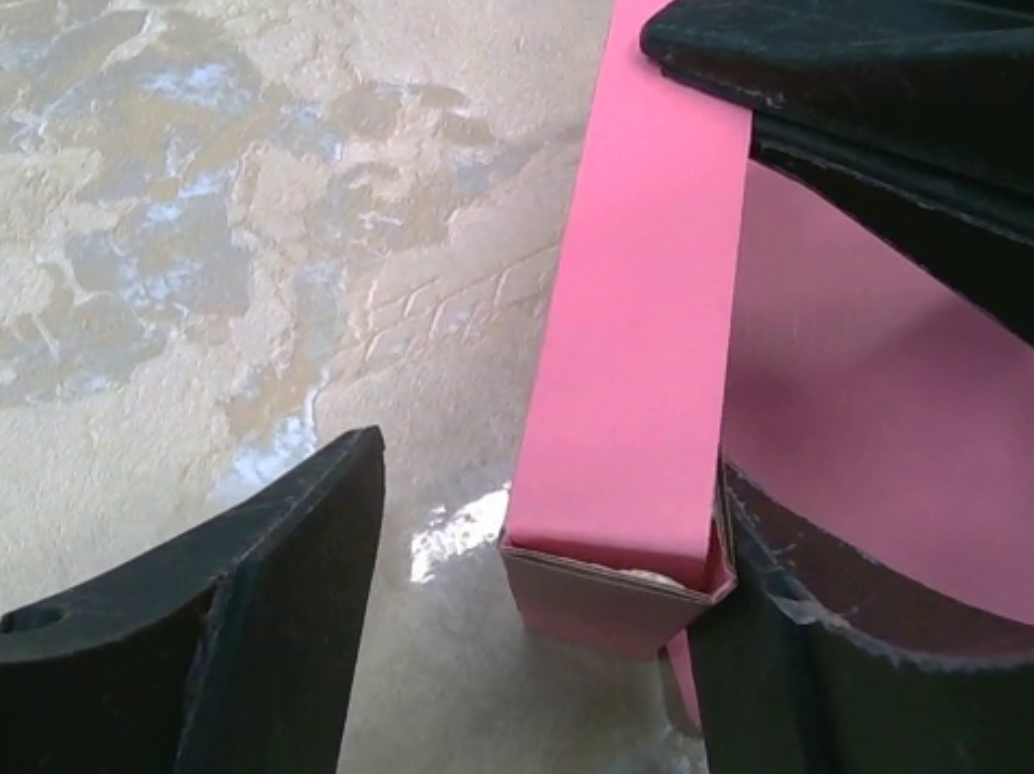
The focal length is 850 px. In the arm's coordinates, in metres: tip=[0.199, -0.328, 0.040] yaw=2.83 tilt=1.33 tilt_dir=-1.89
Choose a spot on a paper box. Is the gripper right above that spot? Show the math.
Paper box: pixel (614, 549)
Where the gripper would land: (526, 458)
Offset right in the picture: about 0.010 m
Offset up in the picture: about -0.026 m
Picture right, in the arm's axes = (cos(yaw), sin(yaw)) = (cos(2.83), sin(2.83)) = (-0.952, 0.307)
Picture up, in the arm's axes = (-sin(yaw), cos(yaw)) = (-0.307, -0.952)
Move = offset right * picture right + offset up * picture up = 0.010 * (-0.952, 0.307) + (-0.026) * (-0.307, -0.952) = (-0.002, 0.028) m
New position = tip + move = (0.199, -0.328) + (-0.002, 0.028) = (0.197, -0.300) m
Length of the move = sqrt((-0.002)^2 + 0.028^2) = 0.028 m
Lined up (within 0.02 m)? 0.028 >= 0.02, so no
